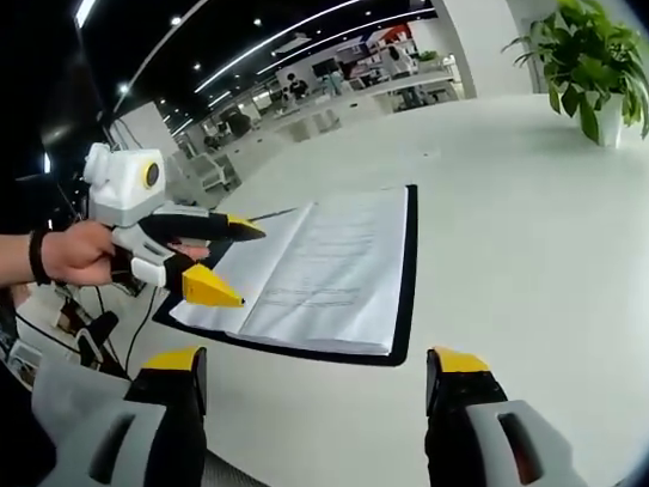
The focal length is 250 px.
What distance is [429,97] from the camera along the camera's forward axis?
11.316 feet

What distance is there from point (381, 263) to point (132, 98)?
5.188 meters

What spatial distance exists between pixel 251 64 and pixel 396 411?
604.2 centimetres

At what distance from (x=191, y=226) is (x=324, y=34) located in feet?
20.685

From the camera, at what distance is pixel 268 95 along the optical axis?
4751 millimetres

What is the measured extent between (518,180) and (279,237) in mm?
423

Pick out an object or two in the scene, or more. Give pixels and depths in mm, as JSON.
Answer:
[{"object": "folder", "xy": [330, 267], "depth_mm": 317}]

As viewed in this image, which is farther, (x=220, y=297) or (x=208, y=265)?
(x=208, y=265)

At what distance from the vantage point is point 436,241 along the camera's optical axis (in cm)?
28.9

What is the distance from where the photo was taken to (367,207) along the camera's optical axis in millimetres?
404

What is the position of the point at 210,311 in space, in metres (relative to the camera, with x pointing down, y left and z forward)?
(0.104, 0.171, 0.346)

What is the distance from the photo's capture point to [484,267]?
0.227 metres

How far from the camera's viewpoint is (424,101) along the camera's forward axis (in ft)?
11.661

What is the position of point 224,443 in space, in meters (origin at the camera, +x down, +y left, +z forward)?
(0.195, 0.094, 0.173)

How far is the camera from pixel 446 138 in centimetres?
53.8

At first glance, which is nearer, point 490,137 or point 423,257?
point 423,257

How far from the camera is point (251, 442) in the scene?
17.0cm

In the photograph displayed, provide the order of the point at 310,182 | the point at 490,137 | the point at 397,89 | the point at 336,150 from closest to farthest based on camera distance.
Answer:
the point at 490,137, the point at 310,182, the point at 336,150, the point at 397,89
